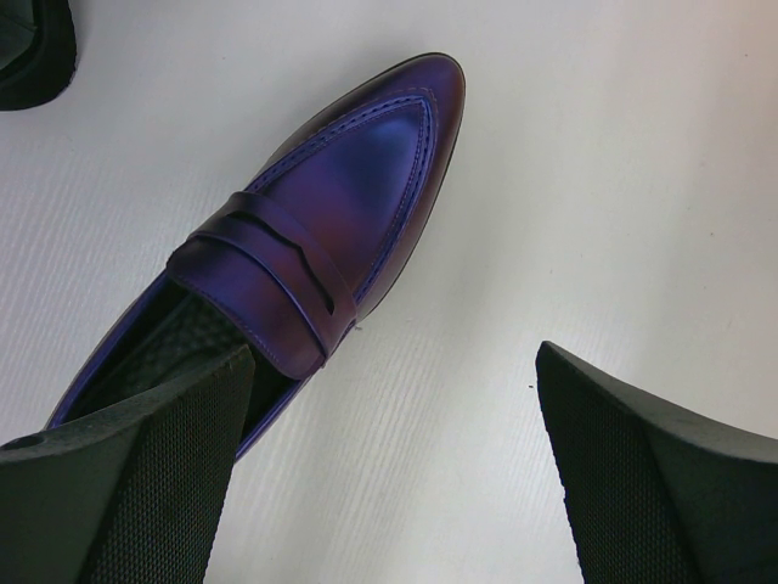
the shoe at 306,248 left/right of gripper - left
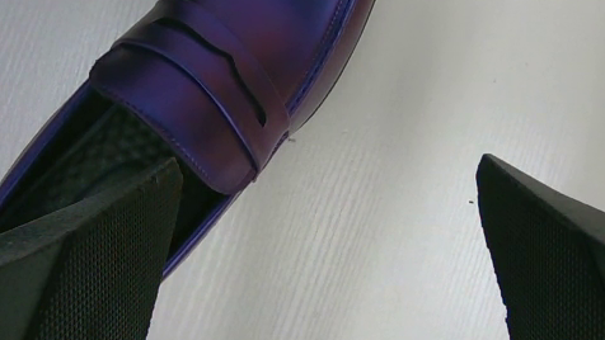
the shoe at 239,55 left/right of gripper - left
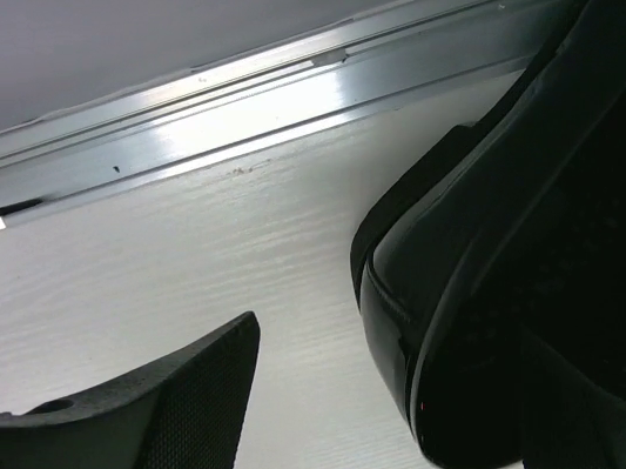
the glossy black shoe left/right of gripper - right
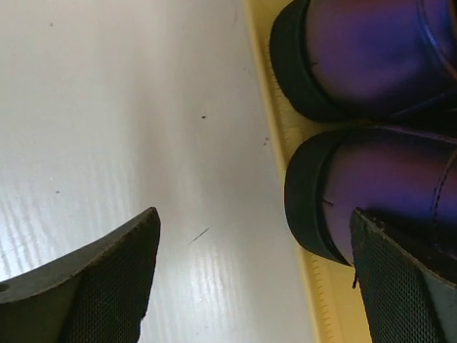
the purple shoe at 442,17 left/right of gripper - right
